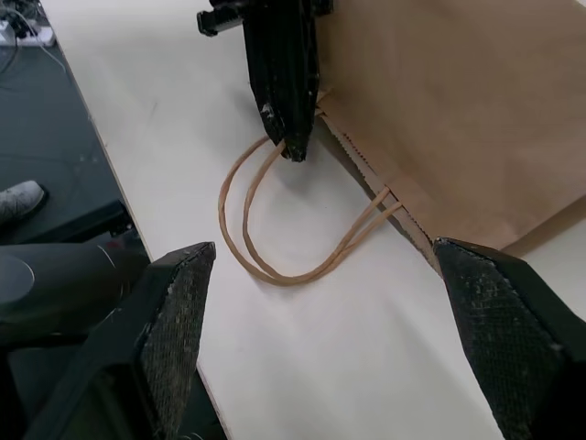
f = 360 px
Camera distance of pixel x=168, y=369?
(1) 11.8cm
(2) 6.9cm
(3) 4.0cm
(4) 2.3cm
Answer: (2) 6.9cm
Estimate, in the real 3D scene, the distance from pixel x=131, y=68 to pixel x=86, y=319.
(1) 47.5cm
(2) 83.6cm
(3) 15.3cm
(4) 26.9cm
Answer: (4) 26.9cm
Pixel x=229, y=172 — depth?
(1) 89.4cm
(2) 22.5cm
(3) 44.8cm
(4) 11.3cm
Answer: (2) 22.5cm
Compared with pixel x=224, y=187, is pixel x=61, y=292 farther from the camera?
(1) Yes
(2) No
Answer: (1) Yes
Distance, pixel x=168, y=369 to pixel x=61, y=292?
(1) 35.5cm
(2) 20.4cm
Answer: (1) 35.5cm
Compare pixel x=86, y=319 with pixel x=177, y=172: which one is closer to the camera?
(1) pixel x=177, y=172
(2) pixel x=86, y=319
Answer: (1) pixel x=177, y=172
What is the depth value of pixel x=131, y=68?
(1) 27.7cm
(2) 62.5cm
(3) 41.6cm
Answer: (1) 27.7cm
For the log: distance between pixel x=177, y=172 and pixel x=224, y=187?
(1) 8.9cm
(2) 2.3cm
(3) 3.6cm
(4) 5.7cm
Answer: (3) 3.6cm
